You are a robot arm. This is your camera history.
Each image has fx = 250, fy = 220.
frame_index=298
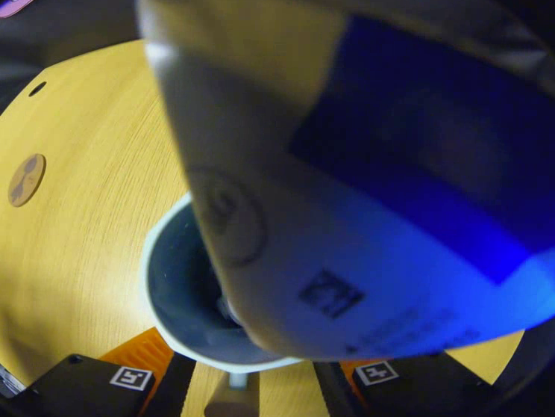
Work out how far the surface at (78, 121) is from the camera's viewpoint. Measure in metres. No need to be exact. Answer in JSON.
{"answer_m": 0.23}
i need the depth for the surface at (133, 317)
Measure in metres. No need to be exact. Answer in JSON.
{"answer_m": 0.15}
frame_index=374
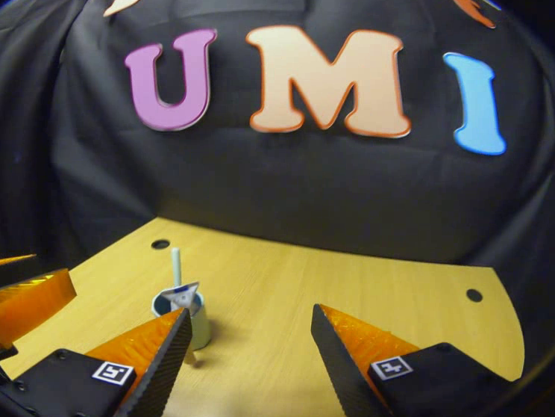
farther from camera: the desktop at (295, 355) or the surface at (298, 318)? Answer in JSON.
{"answer": "surface at (298, 318)"}
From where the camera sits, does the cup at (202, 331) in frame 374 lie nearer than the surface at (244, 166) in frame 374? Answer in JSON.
{"answer": true}
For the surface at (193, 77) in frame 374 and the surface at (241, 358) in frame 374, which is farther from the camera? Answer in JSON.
{"answer": "surface at (193, 77) in frame 374"}
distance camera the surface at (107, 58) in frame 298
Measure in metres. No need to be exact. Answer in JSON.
{"answer_m": 0.29}
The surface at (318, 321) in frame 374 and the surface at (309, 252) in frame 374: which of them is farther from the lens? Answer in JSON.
{"answer": "surface at (309, 252) in frame 374"}
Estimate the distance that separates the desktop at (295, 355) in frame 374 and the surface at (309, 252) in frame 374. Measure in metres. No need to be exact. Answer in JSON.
{"answer_m": 0.34}
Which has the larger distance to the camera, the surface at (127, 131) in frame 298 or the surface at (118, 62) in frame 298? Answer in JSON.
{"answer": "surface at (118, 62) in frame 298"}
